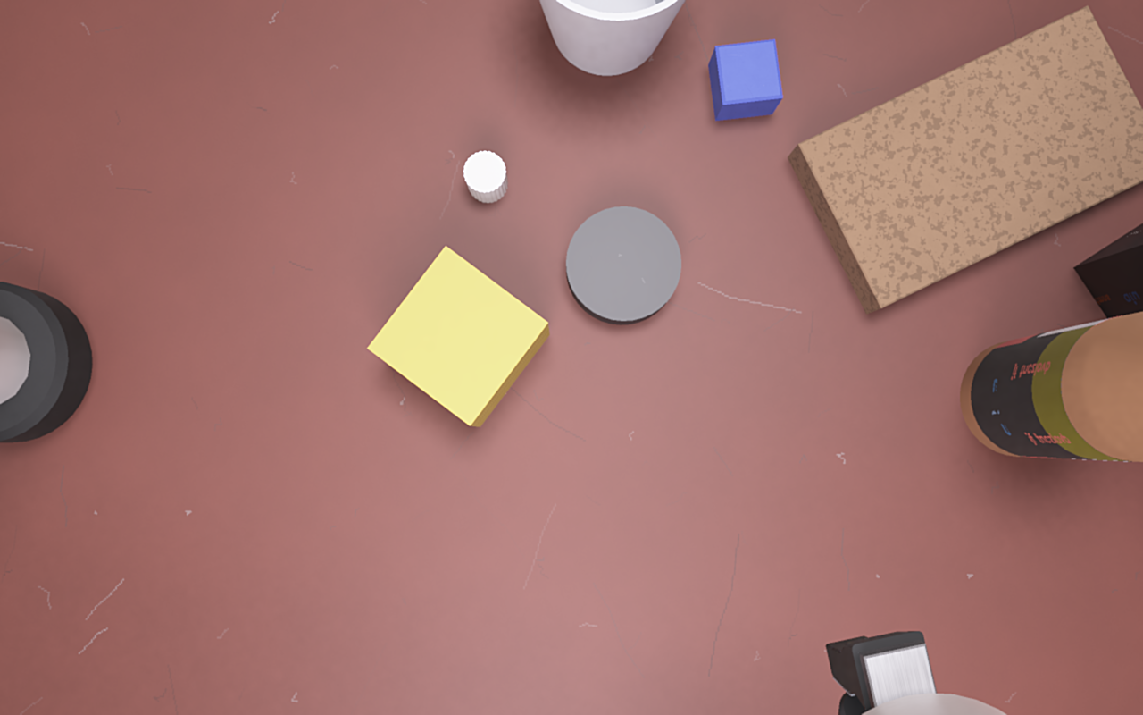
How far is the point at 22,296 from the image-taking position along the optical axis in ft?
1.708

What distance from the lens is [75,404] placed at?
542 mm

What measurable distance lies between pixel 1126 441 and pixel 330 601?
0.370m

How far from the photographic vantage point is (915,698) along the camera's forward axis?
0.876 feet

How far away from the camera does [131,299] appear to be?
55.5cm

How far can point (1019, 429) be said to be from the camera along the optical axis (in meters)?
0.493

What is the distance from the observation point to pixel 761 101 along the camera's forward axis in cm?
53.7

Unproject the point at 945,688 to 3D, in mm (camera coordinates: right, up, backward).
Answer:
(188, -166, -543)

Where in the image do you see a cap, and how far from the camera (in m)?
[486, 176], 0.536 m

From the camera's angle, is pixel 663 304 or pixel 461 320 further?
pixel 663 304

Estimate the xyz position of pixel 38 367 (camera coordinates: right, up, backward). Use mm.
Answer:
(-255, -5, -517)

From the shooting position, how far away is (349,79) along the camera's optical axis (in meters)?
0.564

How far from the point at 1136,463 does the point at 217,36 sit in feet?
1.718

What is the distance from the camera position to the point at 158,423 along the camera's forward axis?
551 millimetres

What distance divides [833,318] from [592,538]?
167 mm

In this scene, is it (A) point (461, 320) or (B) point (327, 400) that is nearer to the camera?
(A) point (461, 320)

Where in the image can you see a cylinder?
(622, 265)

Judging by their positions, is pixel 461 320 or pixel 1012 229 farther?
pixel 1012 229

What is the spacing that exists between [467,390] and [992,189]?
27.7 cm
